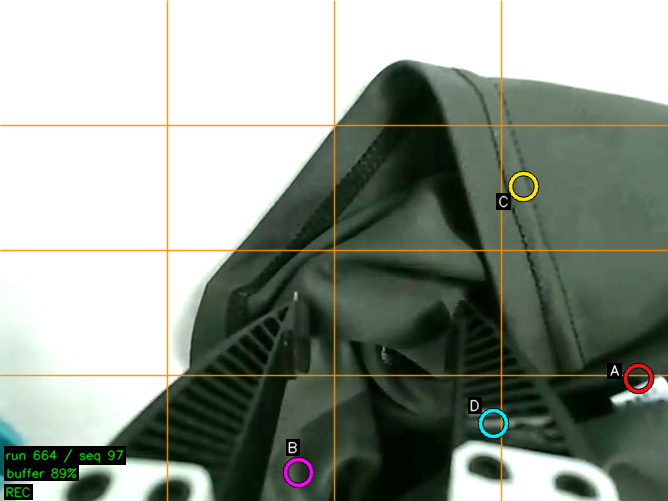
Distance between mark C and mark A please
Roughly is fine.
About 6 centimetres.
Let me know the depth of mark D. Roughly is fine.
About 9 centimetres.
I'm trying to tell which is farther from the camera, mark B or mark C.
Mark B.
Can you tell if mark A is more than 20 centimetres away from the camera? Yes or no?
No.
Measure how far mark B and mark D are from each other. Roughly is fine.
About 8 centimetres.
